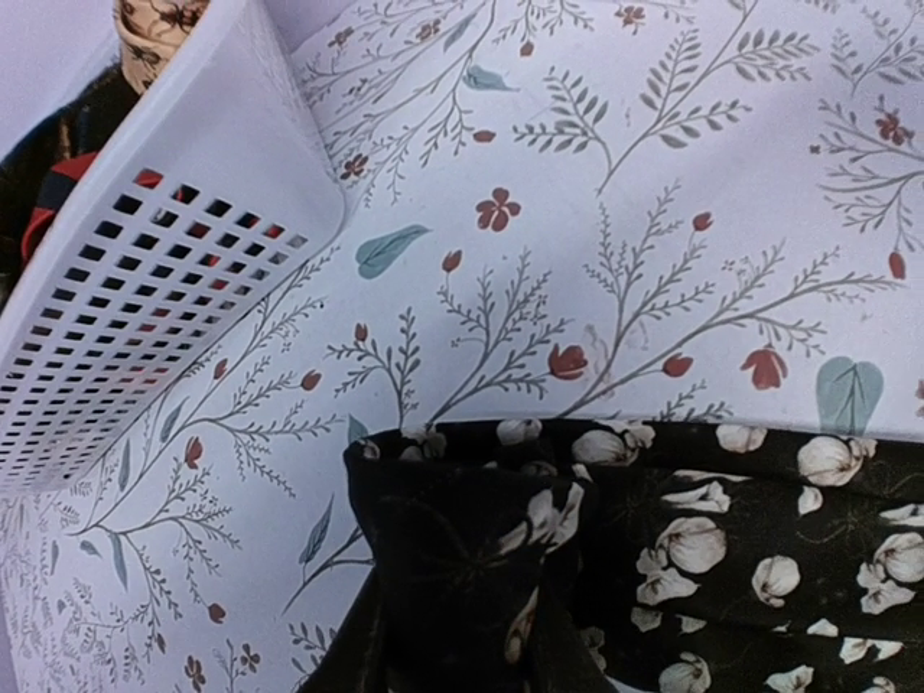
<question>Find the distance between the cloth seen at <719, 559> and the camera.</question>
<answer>92 mm</answer>
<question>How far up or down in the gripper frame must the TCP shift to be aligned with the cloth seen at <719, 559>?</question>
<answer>Up by 3 mm</answer>
